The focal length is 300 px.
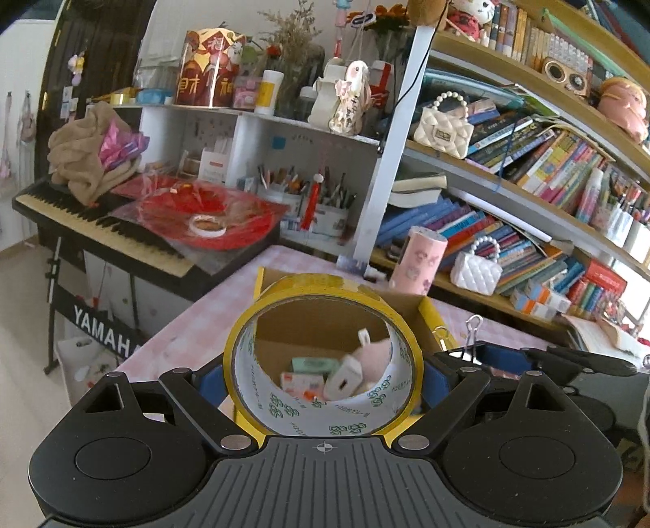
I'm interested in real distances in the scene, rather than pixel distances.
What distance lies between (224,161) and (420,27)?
642 millimetres

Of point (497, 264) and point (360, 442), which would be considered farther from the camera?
point (497, 264)

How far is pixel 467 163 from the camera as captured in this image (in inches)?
23.42

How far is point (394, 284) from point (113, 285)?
1125mm

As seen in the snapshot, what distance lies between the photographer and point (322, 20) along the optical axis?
2.131 ft

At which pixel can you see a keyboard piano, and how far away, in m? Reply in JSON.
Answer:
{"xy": [106, 228], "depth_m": 0.567}

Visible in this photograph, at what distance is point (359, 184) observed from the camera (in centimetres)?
91.0

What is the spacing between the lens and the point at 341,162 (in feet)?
3.014

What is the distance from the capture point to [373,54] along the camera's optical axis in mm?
686

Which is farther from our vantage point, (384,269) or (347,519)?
(384,269)

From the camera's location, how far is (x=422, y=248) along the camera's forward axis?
0.565 m

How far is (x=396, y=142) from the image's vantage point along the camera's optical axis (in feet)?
1.961

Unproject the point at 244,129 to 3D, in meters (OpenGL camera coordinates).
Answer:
(-0.230, 0.423, -0.753)

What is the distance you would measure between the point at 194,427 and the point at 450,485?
5.9cm

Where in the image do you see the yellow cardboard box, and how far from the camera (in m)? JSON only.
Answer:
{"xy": [431, 321], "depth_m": 0.392}

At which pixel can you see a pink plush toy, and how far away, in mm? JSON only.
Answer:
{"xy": [376, 353], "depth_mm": 353}

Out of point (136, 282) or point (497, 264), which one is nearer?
point (497, 264)

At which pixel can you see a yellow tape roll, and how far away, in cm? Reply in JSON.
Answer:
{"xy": [325, 293], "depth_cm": 11.1}

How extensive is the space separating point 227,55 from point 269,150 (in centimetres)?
37.8

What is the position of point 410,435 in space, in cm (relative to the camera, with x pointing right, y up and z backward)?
(2.0, -3.6, -6.2)

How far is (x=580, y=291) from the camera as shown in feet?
2.374
